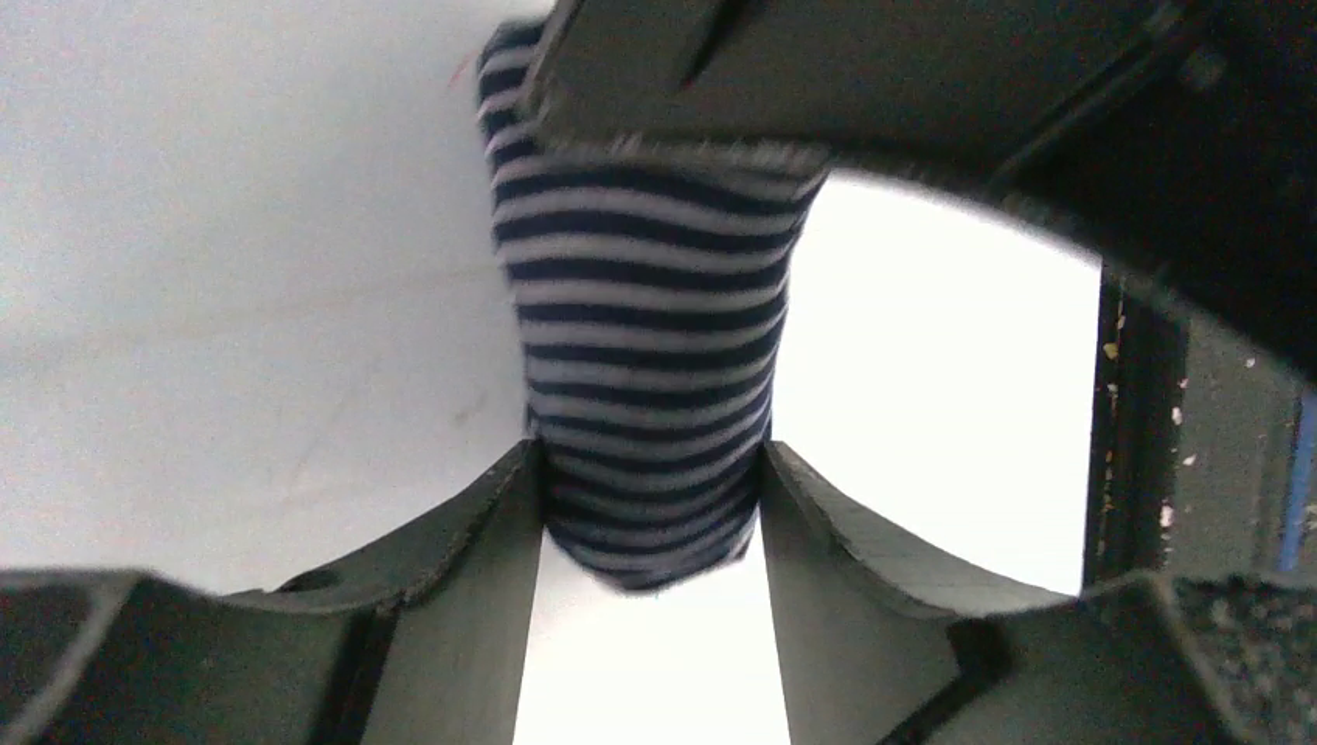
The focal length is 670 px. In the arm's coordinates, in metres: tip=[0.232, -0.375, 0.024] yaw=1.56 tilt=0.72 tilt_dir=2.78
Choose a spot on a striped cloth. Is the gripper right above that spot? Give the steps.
Striped cloth: pixel (642, 249)
Spot straight below the gripper: (656, 458)
Error right in the picture ≈ -0.012 m
Error up in the picture ≈ 0.047 m
Picture right, in the arm's axes = (cos(yaw), sin(yaw)) = (cos(1.56), sin(1.56)) = (0.011, 1.000)
Picture up, in the arm's axes = (-sin(yaw), cos(yaw)) = (-1.000, 0.011)
Move = error right · picture right + error up · picture up = -0.012 · (0.011, 1.000) + 0.047 · (-1.000, 0.011) = (-0.047, -0.011) m
Goal = tip + move = (0.232, -0.375) + (-0.047, -0.011) = (0.185, -0.386) m
Length of the move = √((-0.047)² + (-0.011)²) = 0.048 m
Lined up (within 0.02 m)? 0.048 ≥ 0.02, so no
